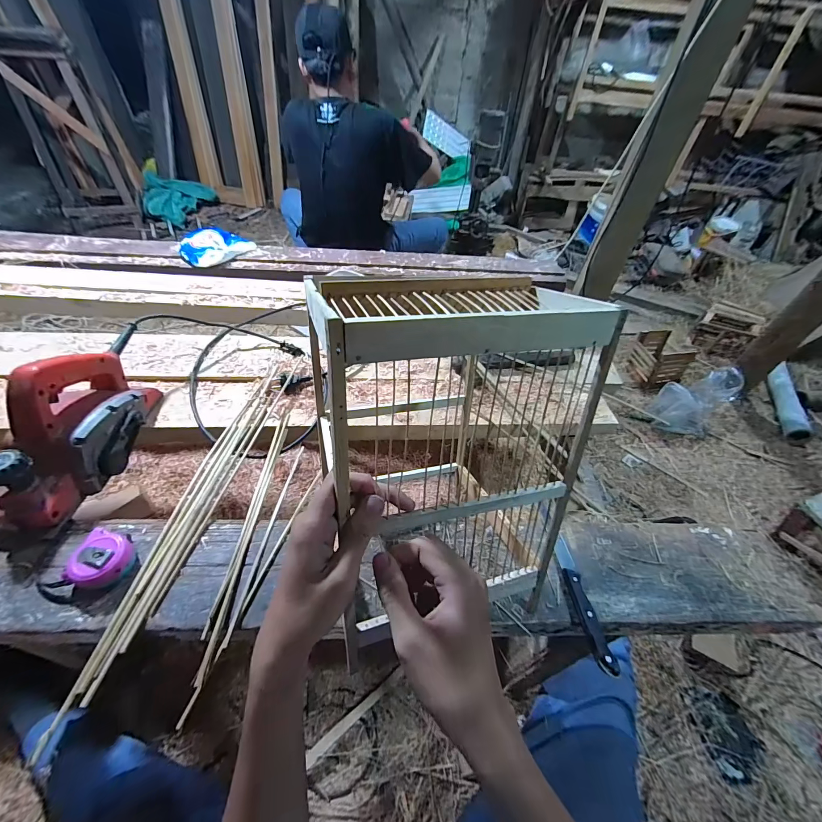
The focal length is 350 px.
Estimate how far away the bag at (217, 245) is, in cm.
96.8
